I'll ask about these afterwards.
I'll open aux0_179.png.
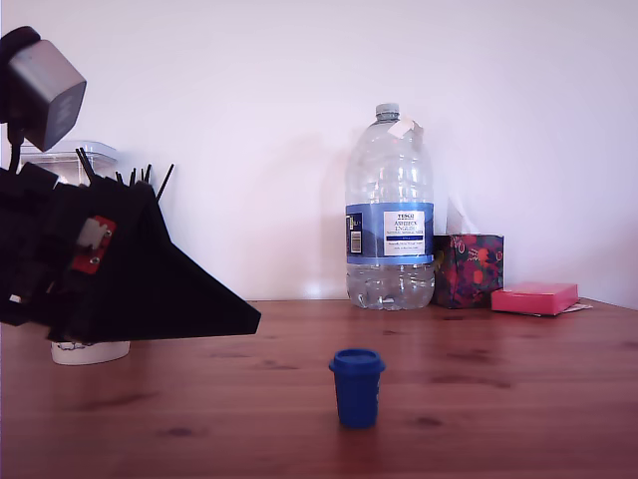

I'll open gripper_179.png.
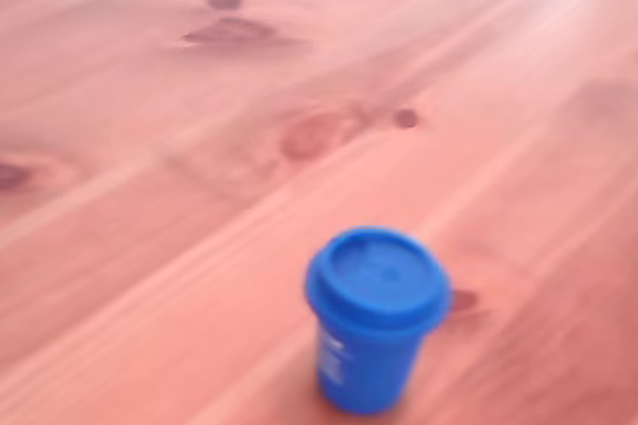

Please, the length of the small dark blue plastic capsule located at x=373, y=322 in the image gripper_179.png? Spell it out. Five centimetres.
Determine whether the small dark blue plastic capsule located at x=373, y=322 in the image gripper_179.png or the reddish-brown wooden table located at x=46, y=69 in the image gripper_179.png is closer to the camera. The small dark blue plastic capsule.
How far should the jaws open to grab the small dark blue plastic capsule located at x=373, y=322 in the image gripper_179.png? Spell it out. Three centimetres.
